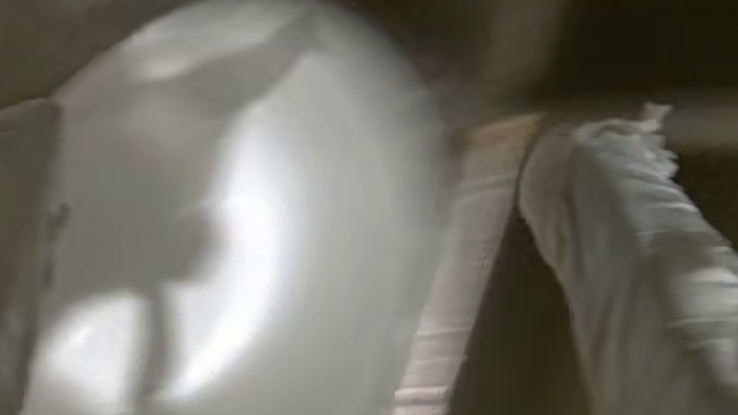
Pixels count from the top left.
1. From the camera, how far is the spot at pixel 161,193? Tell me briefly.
In this image, the depth of the spot at pixel 161,193 is roughly 25.5 centimetres.
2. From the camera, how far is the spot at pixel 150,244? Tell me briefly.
In this image, the depth of the spot at pixel 150,244 is roughly 25.2 centimetres.
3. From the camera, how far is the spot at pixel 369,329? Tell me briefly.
In this image, the depth of the spot at pixel 369,329 is roughly 30.3 centimetres.
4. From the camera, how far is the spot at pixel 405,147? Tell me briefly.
In this image, the depth of the spot at pixel 405,147 is roughly 31.5 centimetres.
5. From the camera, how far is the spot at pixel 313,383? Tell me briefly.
In this image, the depth of the spot at pixel 313,383 is roughly 29.3 centimetres.
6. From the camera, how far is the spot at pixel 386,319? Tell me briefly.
In this image, the depth of the spot at pixel 386,319 is roughly 30.6 centimetres.
